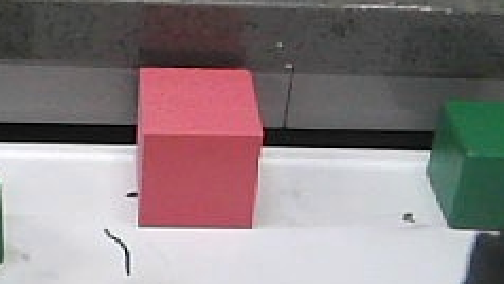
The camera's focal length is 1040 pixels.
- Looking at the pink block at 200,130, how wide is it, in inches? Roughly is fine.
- 2 inches
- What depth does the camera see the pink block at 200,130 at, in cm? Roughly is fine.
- 50 centimetres
